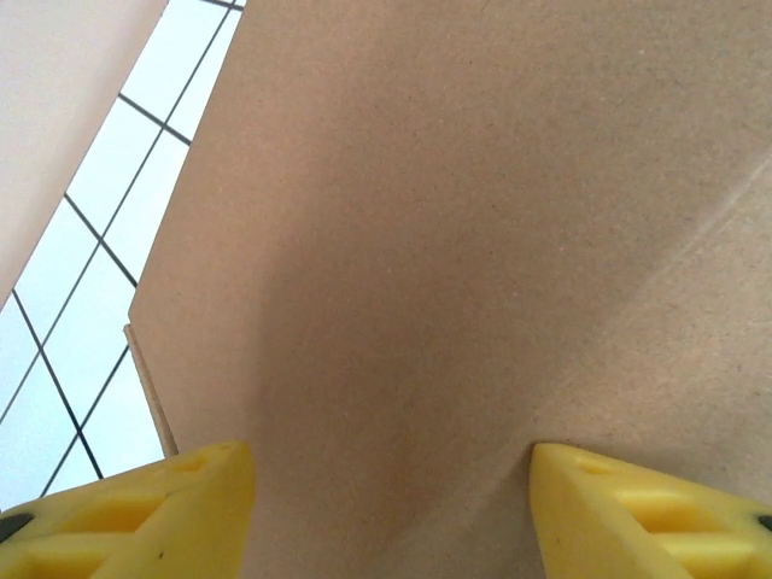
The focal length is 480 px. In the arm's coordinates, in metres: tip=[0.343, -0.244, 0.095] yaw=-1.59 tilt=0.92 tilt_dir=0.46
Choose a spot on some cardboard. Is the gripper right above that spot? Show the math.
Cardboard: at (465, 234)
Going straight down, the gripper lands at: (427, 464)
Gap right in the picture ≈ 0.016 m
Gap up in the picture ≈ 0.047 m
Picture right, in the arm's axes = (cos(yaw), sin(yaw)) = (cos(-1.59), sin(-1.59)) = (-0.019, -1.000)
Picture up, in the arm's axes = (-sin(yaw), cos(yaw)) = (1.000, -0.019)
Move = gap right · picture right + gap up · picture up = 0.016 · (-0.019, -1.000) + 0.047 · (1.000, -0.019) = (0.047, -0.017) m
Goal = tip + move = (0.343, -0.244) + (0.047, -0.017) = (0.390, -0.261) m
Length of the move = √(0.047² + (-0.017)²) = 0.050 m
Lined up (within 0.02 m)? 0.050 ≥ 0.02, so no
